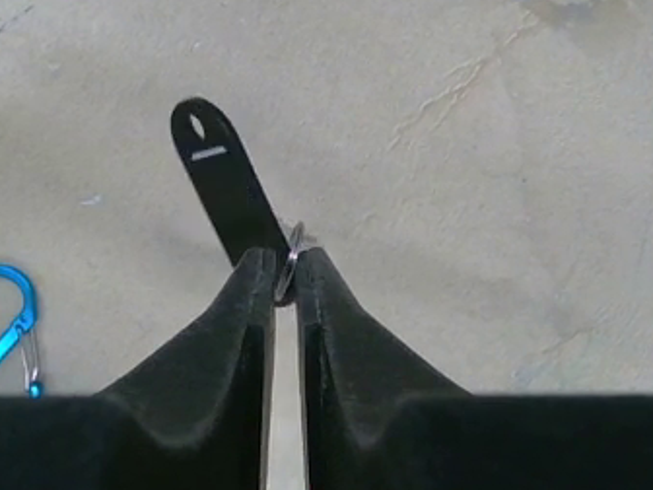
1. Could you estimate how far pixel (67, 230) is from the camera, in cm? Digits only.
24.0
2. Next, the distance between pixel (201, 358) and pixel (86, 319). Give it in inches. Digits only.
6.5
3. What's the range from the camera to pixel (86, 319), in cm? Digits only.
24.4
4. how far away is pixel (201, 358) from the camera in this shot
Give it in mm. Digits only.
91
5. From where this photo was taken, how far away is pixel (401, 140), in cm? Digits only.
24.5
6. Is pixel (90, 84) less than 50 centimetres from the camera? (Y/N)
Y
